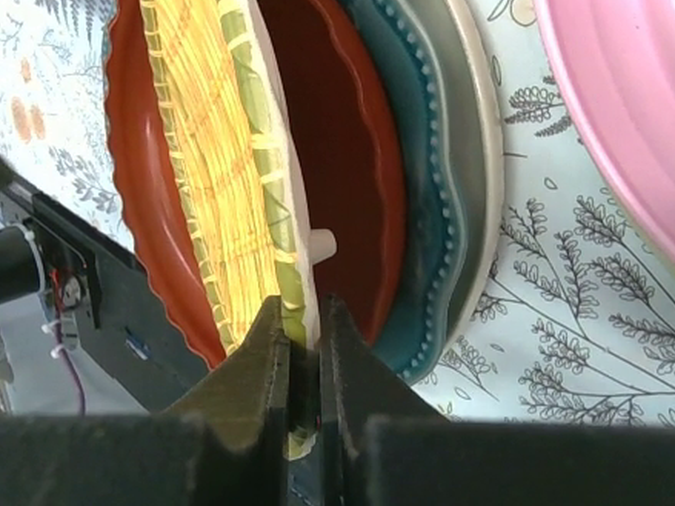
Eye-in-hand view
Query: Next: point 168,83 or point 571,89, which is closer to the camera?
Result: Point 571,89.
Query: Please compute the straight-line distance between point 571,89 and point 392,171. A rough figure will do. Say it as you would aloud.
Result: Two inches.
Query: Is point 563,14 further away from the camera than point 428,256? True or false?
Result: False.
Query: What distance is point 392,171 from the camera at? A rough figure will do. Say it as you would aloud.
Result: Six inches.
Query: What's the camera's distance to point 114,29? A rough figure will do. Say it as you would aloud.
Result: Ten inches.
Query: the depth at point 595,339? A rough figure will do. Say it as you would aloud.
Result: Seven inches.
